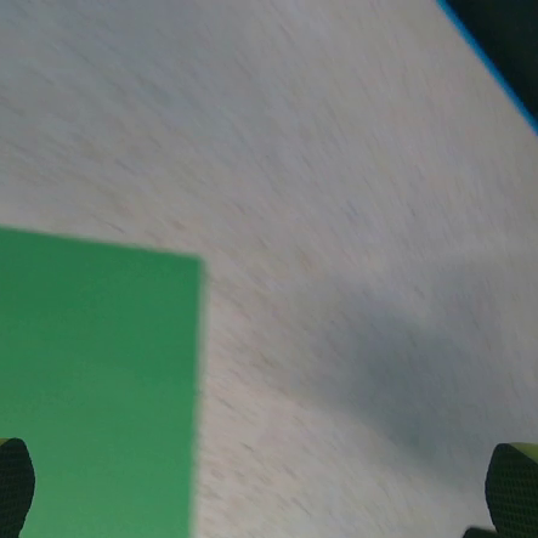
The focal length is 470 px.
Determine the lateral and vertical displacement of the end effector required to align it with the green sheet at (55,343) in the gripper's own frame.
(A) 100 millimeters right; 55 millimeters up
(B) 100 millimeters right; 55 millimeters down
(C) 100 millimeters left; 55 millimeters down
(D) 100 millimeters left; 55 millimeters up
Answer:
C
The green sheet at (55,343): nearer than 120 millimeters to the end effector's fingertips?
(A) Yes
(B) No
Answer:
B
